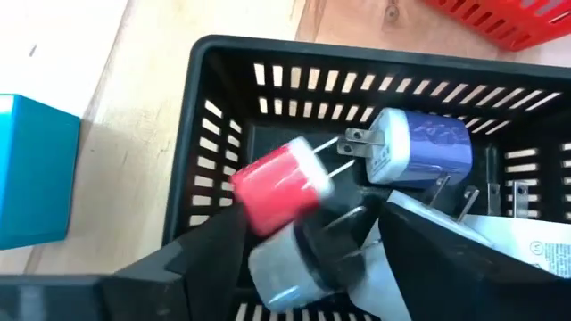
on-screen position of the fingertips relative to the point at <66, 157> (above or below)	below
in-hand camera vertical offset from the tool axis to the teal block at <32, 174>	up: 0.9 cm
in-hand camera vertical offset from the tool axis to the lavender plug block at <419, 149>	up: 2.1 cm
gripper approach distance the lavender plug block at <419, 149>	1.4 cm
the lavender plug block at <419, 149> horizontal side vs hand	right
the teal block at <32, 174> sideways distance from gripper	left: 12.0 cm
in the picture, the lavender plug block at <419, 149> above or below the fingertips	above
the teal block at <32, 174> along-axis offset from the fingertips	1.7 cm
